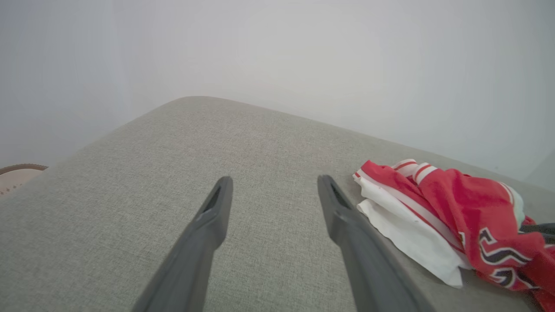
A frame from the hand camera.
Input: How distant is the spot at (x=455, y=208) from the surface at (x=276, y=92)?
Output: The distance separating the surface at (x=276, y=92) and the spot at (x=455, y=208) is roughly 0.505 meters.
Input: Tell me if the spot at (x=455, y=208) is beyond 0.13 meters from the camera. Return a boolean.
Output: True
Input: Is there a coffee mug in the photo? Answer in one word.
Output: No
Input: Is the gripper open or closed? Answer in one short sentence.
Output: The gripper is open.
Input: How much distance separates the camera from the surface at (x=455, y=261)?
Output: In this image, the depth of the surface at (x=455, y=261) is roughly 0.200 meters.
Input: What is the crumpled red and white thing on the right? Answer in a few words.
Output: A piece of fabric or clothing
